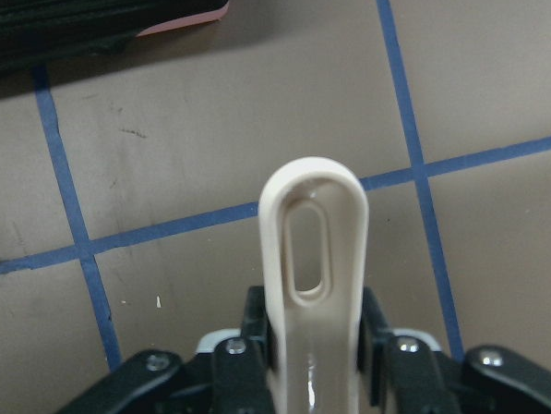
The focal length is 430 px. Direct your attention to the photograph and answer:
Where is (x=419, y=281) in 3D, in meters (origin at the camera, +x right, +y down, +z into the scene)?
(0.103, 0.053, 0.309)

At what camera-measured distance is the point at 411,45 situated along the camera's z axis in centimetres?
30.1

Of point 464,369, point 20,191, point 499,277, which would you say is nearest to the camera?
point 464,369

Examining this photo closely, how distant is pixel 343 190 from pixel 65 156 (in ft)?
0.76

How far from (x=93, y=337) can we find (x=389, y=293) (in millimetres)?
208

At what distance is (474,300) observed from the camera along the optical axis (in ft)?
1.02

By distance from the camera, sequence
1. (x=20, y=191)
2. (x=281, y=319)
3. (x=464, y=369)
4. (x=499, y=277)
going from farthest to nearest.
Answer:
1. (x=499, y=277)
2. (x=20, y=191)
3. (x=281, y=319)
4. (x=464, y=369)

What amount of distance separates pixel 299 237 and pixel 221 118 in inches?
3.84

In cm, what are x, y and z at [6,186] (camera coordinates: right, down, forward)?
(-18.0, -1.4, 29.0)

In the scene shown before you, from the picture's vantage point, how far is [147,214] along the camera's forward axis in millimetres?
296

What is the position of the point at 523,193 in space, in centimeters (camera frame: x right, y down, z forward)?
(18.0, -1.0, 31.0)

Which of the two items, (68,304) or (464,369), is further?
(68,304)

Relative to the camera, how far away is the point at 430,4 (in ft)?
0.98

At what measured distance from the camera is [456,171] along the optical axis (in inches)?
12.06

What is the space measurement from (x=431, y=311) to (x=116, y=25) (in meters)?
0.28

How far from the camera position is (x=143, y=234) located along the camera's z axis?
0.30 metres

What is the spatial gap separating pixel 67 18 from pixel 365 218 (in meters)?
0.21

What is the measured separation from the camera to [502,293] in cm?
31.3

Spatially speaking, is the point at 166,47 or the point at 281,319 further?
the point at 166,47

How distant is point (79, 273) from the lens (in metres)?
0.29

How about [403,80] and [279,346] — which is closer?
[279,346]

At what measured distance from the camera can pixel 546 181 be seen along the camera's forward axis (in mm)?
310

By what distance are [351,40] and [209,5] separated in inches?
3.92
